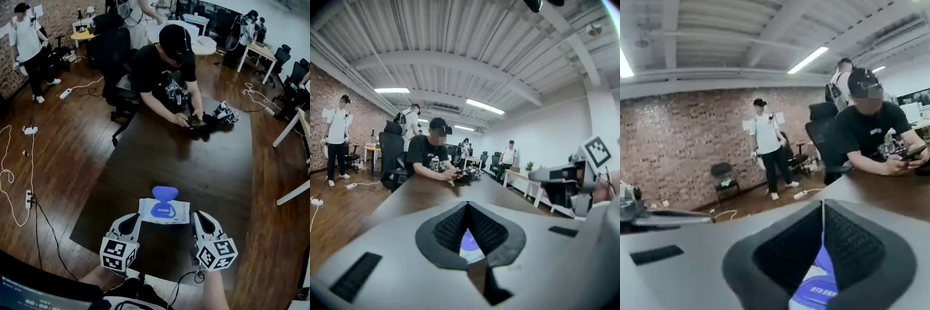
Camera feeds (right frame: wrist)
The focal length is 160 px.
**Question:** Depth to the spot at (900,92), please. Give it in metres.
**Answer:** 3.659 metres

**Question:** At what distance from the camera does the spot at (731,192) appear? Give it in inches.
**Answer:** 140.7 inches

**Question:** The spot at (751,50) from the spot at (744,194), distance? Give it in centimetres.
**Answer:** 307.6 centimetres

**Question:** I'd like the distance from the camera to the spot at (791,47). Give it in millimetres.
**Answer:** 2516 millimetres

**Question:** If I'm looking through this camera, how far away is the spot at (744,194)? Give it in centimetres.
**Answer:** 362.8 centimetres

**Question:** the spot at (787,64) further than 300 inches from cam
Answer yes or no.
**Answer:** no

